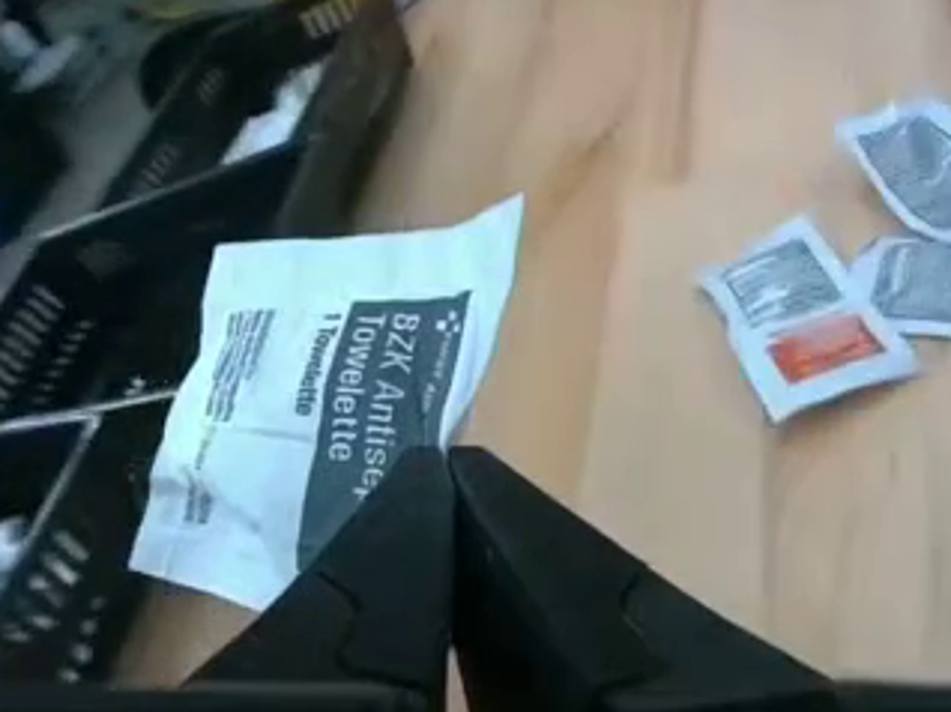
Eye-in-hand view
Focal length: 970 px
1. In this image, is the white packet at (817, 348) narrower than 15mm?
nope
